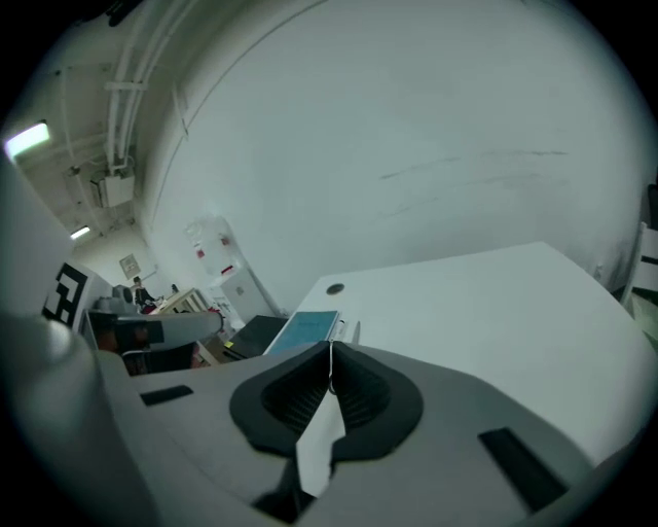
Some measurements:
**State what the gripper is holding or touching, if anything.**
The gripper doesn't appear to be holding anything; its dark fingers look closed together.

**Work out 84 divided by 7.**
12

**Depth check: is the surface at [253, 210] in front of the surface at [425, 156] from the camera's point of view? (Y/N)**
N

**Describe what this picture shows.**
A fisheye view from a gripper shows a white tabletop against a pale wall, with a blue book-like item and a black item near the table's edge, and a cluttered room with ceiling pipes and lights off to the left.

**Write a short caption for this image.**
Gripper's view of a white table

